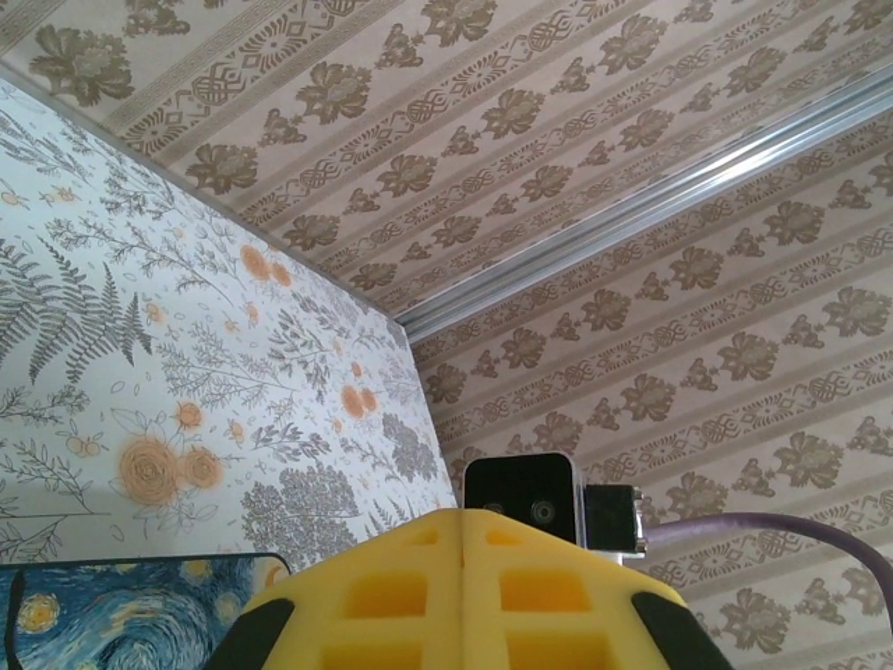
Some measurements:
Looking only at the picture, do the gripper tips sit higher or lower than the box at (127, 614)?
higher

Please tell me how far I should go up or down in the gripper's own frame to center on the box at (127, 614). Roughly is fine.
down 0.12 m

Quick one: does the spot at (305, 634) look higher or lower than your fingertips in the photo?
lower

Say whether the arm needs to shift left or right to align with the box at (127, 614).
left

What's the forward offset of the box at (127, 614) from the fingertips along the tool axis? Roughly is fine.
approx. 0.07 m

